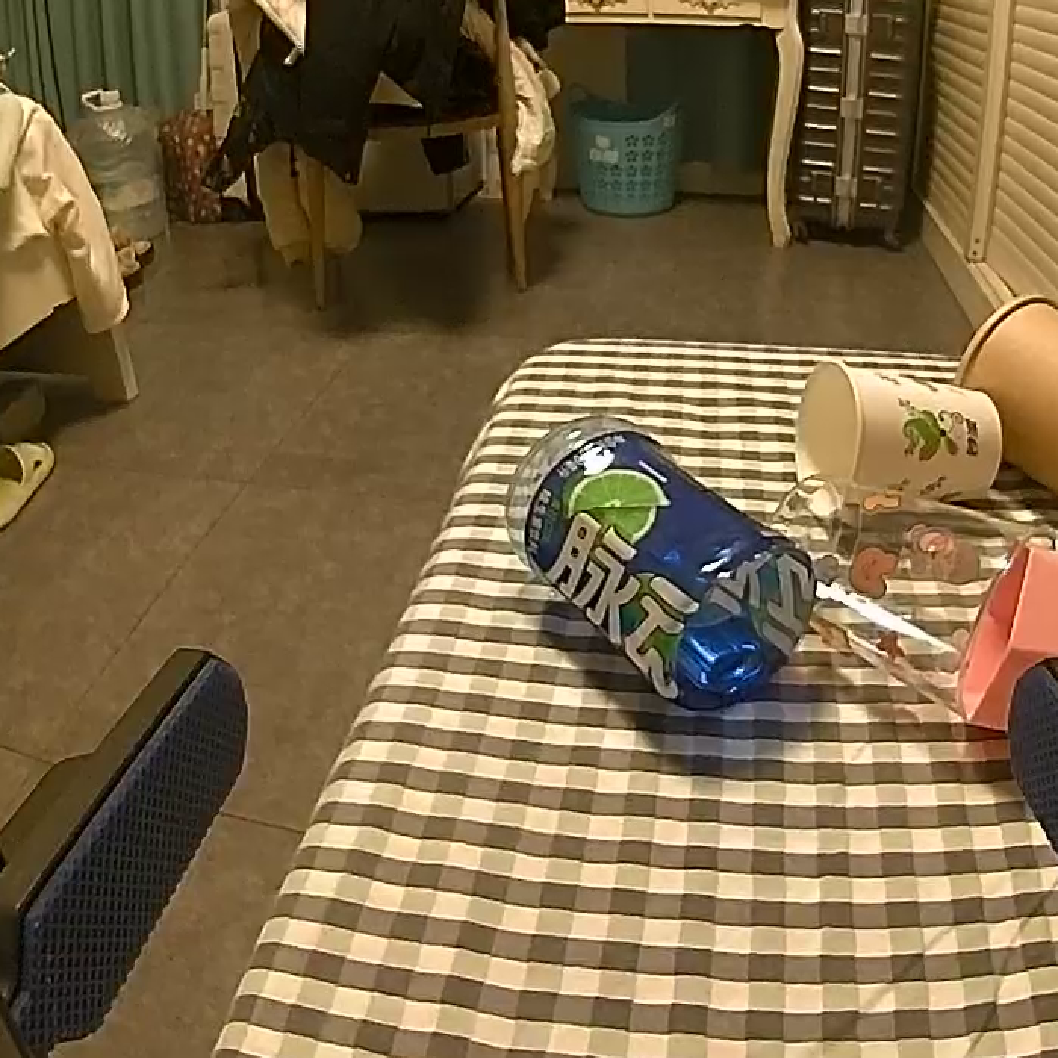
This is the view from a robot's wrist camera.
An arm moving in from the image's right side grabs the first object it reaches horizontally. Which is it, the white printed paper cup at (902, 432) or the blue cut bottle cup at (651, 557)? The white printed paper cup
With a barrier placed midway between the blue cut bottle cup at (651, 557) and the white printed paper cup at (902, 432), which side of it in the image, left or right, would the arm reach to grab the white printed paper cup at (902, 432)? Right
